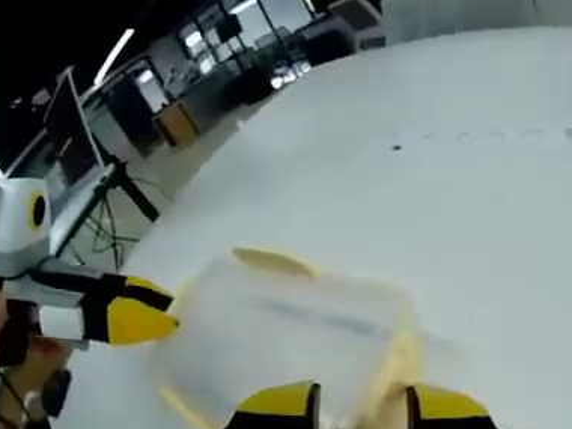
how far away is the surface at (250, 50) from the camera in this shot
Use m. Approx. 4.487 m
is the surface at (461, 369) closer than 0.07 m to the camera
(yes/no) No
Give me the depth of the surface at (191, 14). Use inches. Approx. 172.8 in
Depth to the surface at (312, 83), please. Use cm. Approx. 82.7 cm
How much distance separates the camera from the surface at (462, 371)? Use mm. Approx. 149 mm
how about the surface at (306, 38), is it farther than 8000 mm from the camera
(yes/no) No
